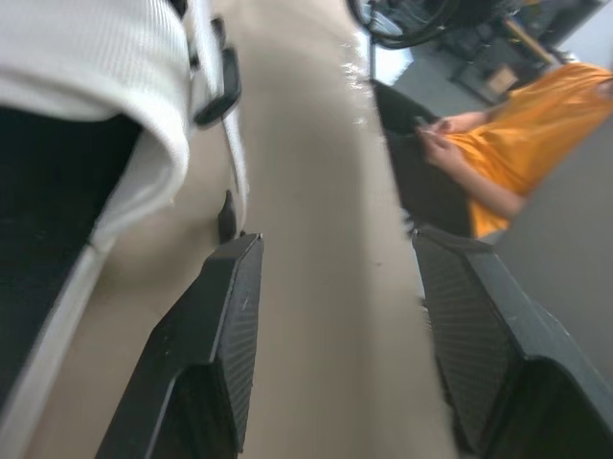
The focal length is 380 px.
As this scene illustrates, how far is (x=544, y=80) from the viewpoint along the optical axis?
101.0 cm

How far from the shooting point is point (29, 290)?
0.100 metres

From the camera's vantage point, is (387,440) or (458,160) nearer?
(387,440)

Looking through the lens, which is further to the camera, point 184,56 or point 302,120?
point 302,120

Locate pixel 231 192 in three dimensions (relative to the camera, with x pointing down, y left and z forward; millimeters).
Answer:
(-15, 34, 166)

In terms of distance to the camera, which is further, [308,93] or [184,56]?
[308,93]

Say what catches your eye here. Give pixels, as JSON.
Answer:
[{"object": "sandal", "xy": [86, 57]}]

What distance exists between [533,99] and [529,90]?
0.057m

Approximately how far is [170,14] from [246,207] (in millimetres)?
77

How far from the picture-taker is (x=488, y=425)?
0.066 metres

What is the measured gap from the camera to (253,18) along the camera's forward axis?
28.6 centimetres

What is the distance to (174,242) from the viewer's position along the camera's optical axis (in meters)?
0.136

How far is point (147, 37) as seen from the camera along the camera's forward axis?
10.4cm

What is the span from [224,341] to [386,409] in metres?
0.105

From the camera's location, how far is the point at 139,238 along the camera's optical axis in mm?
128

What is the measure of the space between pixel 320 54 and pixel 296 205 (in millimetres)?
196

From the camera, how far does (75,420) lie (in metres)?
0.091

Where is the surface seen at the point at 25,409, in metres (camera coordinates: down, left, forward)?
(0.042, 0.066, 0.087)
